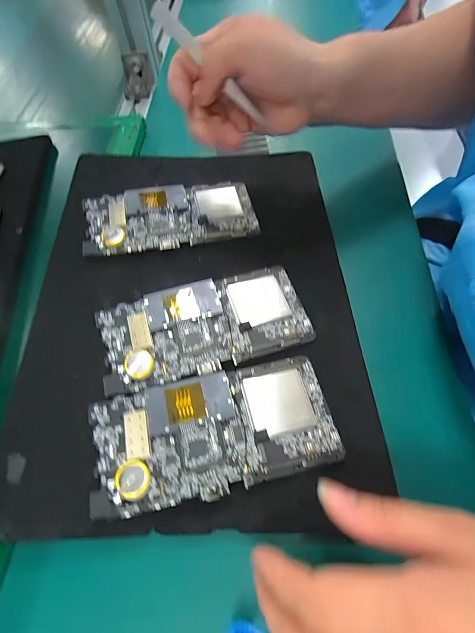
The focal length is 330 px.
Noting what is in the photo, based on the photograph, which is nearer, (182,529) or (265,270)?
(182,529)

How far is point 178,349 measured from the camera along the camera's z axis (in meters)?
0.241

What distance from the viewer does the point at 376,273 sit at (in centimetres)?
32.8

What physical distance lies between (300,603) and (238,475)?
0.072 meters

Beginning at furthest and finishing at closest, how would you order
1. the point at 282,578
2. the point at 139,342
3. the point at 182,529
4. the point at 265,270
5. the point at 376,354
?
the point at 376,354 > the point at 265,270 > the point at 139,342 > the point at 182,529 > the point at 282,578

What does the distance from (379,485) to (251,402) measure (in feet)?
0.316

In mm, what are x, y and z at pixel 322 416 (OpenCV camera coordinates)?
(56, 67, 219)

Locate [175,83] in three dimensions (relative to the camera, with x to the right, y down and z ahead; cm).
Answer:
(-4.7, -17.1, 24.6)

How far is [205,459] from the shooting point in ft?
0.666

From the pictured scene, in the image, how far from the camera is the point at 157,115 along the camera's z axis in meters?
0.441

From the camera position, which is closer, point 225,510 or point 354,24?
point 225,510

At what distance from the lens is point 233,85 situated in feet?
0.812

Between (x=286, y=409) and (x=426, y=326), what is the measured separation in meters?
0.169

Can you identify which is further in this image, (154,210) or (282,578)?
(154,210)

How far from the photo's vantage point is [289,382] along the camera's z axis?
0.748 ft

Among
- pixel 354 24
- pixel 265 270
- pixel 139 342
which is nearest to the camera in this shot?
pixel 139 342

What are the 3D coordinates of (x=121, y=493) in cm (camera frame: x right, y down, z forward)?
(-6.9, 10.7, 19.1)

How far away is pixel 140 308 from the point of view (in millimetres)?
255

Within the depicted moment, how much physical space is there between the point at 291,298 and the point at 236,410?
10.0cm

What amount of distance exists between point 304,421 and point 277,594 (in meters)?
0.092

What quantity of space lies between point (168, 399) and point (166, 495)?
5.8cm

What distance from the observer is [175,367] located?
0.767 feet

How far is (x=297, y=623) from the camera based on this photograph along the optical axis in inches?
5.34
